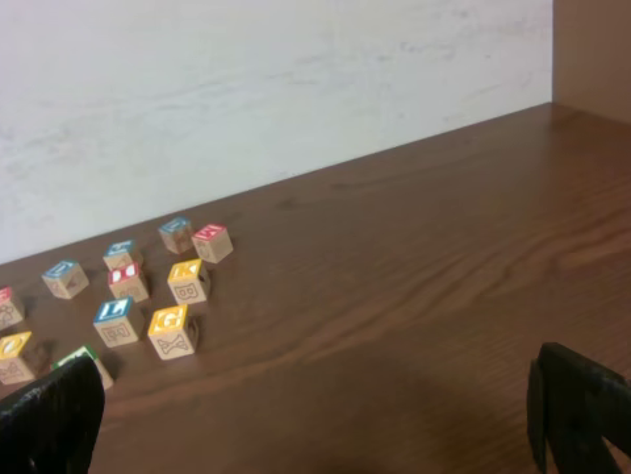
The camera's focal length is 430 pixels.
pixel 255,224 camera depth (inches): 20.8
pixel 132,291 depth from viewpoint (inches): 16.7
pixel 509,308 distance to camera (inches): 13.0
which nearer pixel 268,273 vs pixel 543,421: pixel 543,421
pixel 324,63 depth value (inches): 22.4
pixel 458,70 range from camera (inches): 24.5
